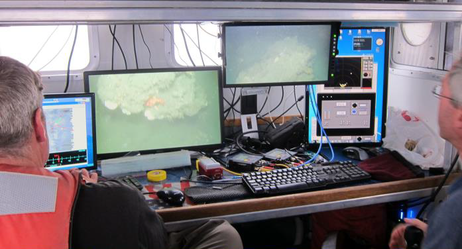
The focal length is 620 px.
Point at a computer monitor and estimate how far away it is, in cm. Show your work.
Location: (156, 109)
Opposite edges: (95, 112), (221, 106)
Size in the image = √((221 - 95)² + (112 - 106)²) = 126 px
Physical size ≈ 48.0 cm
Distance = focal length × physical size / size in the image = 620 × 48.0 / 126 = 236.2 cm
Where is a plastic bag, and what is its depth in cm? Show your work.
Location: (413, 139)
Opposite edges: (388, 116), (441, 165)
Size in the image = √((441 - 388)² + (165 - 116)²) = 72 px
Physical size ≈ 28.5 cm
Distance = focal length × physical size / size in the image = 620 × 28.5 / 72 = 245.4 cm
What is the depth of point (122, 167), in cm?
225.9
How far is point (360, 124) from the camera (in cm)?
254.1
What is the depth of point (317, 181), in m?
2.137
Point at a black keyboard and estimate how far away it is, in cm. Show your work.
Location: (303, 178)
Opposite edges: (245, 183), (367, 173)
Size in the image = √((367 - 245)² + (183 - 173)²) = 122 px
Physical size ≈ 42.8 cm
Distance = focal length × physical size / size in the image = 620 × 42.8 / 122 = 217.5 cm
